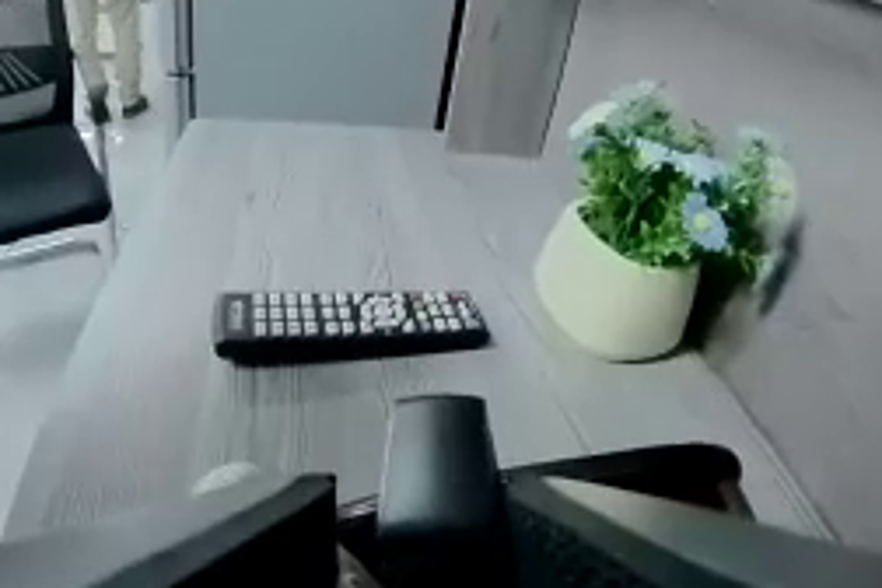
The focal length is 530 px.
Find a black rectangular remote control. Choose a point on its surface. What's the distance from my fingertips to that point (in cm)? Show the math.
Where the fingertips would meet: pixel (379, 477), depth ~ 10.7 cm
Black rectangular remote control: pixel (260, 327), depth ~ 32.0 cm
Forward = object depth - fingertip depth = 32.0 - 10.7 = 21.3 cm
Right of the fingertips ~ -8.7 cm
Down from the fingertips ~ 0.9 cm
Straight-line distance = sqrt(forward**2 + right**2 + down**2) = sqrt(21.3**2 + (-8.7)**2 + 0.9**2) = 23.0 cm
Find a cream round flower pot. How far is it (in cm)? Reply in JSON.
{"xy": [624, 309], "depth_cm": 35.0}
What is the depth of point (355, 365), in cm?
33.4
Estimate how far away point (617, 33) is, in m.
0.513
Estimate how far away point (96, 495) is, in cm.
22.7
